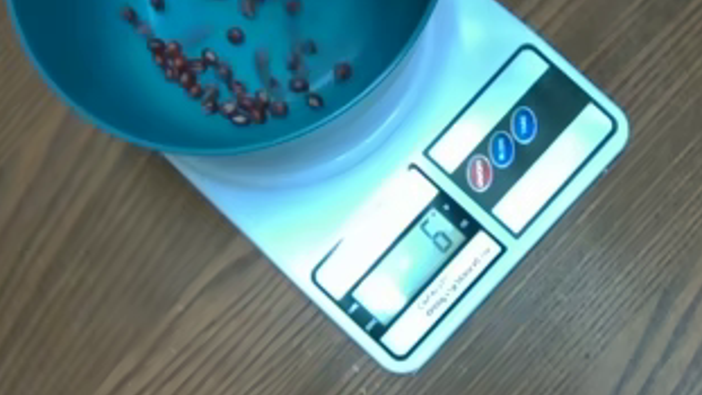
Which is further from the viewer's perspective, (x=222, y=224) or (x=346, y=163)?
(x=222, y=224)

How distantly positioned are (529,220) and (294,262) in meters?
0.10

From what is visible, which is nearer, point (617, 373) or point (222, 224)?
point (617, 373)

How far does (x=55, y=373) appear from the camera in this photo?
0.35 meters

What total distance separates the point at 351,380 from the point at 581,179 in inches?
5.35

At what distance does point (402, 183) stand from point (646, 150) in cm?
11.2

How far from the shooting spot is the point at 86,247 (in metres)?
0.36

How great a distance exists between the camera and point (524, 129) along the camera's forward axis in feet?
1.05

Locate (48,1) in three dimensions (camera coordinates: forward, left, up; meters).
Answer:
(0.293, 0.117, 0.076)

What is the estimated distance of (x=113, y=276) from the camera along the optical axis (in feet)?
1.18

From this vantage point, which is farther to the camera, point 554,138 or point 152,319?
point 152,319

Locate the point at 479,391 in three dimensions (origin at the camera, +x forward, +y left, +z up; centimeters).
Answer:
(31.9, -5.7, -8.6)

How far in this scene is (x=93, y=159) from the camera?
1.220 ft

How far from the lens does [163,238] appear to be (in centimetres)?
35.8

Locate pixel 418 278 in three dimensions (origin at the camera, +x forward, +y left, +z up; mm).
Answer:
(317, -30, -35)

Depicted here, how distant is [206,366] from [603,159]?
203 millimetres

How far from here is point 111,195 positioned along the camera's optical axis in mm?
366

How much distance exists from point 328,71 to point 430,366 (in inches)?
5.47

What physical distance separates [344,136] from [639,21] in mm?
153

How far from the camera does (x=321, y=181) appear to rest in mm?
327

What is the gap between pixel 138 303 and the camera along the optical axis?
354 mm
